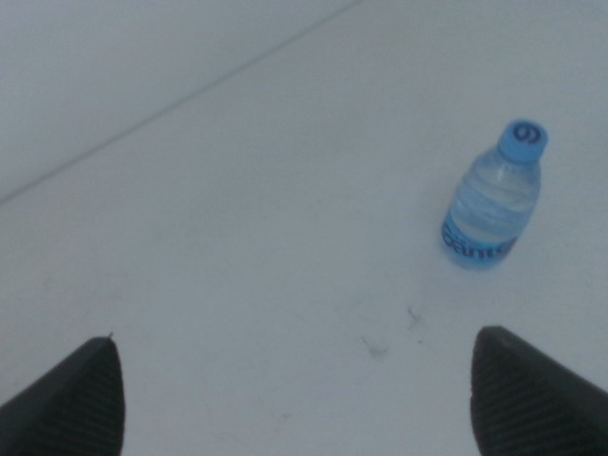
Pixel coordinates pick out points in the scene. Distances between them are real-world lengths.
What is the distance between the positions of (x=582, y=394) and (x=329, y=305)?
0.448m

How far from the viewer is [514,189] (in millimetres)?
447

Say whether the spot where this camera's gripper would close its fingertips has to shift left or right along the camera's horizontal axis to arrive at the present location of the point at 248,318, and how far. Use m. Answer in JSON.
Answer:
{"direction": "left", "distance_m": 0.050}

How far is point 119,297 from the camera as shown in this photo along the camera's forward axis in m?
0.543

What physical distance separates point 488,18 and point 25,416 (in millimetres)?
769

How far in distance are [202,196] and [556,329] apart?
14.31 inches

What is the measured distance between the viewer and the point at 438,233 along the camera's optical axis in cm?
57.2

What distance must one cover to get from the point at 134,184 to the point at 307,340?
25.7 centimetres

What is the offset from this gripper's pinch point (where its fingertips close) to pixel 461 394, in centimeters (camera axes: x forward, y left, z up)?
(37.0, -13.3, -11.1)

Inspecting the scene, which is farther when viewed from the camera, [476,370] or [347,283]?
[347,283]

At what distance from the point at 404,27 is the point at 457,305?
38.5 centimetres

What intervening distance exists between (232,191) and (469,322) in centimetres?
26.9

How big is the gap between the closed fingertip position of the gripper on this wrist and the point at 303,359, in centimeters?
39.9

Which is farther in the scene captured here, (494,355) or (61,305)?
(61,305)

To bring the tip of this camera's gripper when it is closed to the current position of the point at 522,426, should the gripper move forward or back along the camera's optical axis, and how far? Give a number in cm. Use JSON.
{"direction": "back", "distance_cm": 2.0}

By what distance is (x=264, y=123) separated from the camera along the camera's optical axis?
0.657 m

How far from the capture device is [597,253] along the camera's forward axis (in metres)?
0.556

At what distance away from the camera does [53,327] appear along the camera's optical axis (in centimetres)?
52.8

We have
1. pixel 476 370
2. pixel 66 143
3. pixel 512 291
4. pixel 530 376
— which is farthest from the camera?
pixel 66 143

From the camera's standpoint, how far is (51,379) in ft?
0.309

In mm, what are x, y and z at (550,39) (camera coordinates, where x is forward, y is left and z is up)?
(714, -299, 229)

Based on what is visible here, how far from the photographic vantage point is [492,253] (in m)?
0.502

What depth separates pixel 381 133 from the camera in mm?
643

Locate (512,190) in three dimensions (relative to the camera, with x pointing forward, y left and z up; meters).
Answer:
(0.448, -0.160, 0.029)

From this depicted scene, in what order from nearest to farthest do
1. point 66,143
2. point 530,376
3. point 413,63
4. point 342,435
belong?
point 530,376, point 342,435, point 66,143, point 413,63

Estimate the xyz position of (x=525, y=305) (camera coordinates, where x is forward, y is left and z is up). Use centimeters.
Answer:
(52.9, -20.0, -7.1)

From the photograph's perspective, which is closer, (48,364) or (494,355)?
(494,355)
